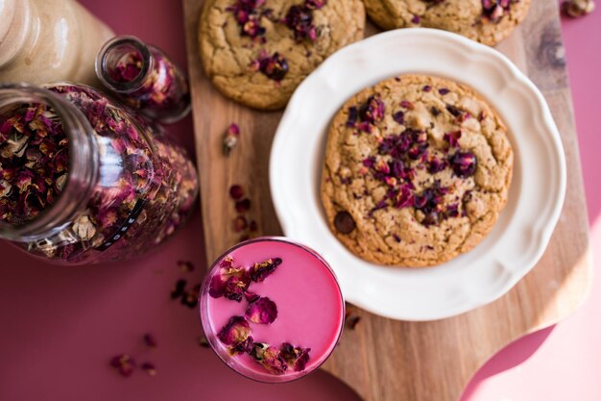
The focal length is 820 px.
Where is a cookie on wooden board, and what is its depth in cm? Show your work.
Location: (415, 171)
Opposite edges: (344, 244), (484, 100)
Apparent size = √((484 - 344)² + (244 - 100)²) = 201 px
True size ≈ 11.6 cm
Distance from the camera = focal length × true size / apparent size = 820 × 11.6 / 201 = 47.3 cm
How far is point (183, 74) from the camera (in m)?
0.534
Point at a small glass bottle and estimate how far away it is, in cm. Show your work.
Location: (144, 79)
Opposite edges: (103, 47), (187, 112)
Apparent size = √((187 - 103)² + (112 - 47)²) = 106 px
True size ≈ 6.3 cm
Distance from the camera = focal length × true size / apparent size = 820 × 6.3 / 106 = 48.7 cm
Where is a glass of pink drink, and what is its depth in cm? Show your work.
Location: (271, 310)
Opposite edges: (221, 256), (321, 363)
Apparent size = √((321 - 221)² + (363 - 256)²) = 146 px
True size ≈ 7.6 cm
Distance from the camera = focal length × true size / apparent size = 820 × 7.6 / 146 = 42.7 cm
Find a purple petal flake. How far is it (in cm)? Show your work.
Location: (229, 281)
Opposite edges: (219, 297), (238, 267)
Apparent size = √((238 - 219)² + (297 - 267)²) = 36 px
True size ≈ 1.8 cm
Distance from the camera = focal length × true size / apparent size = 820 × 1.8 / 36 = 41.0 cm
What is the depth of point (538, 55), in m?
0.499
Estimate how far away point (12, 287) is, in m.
0.563
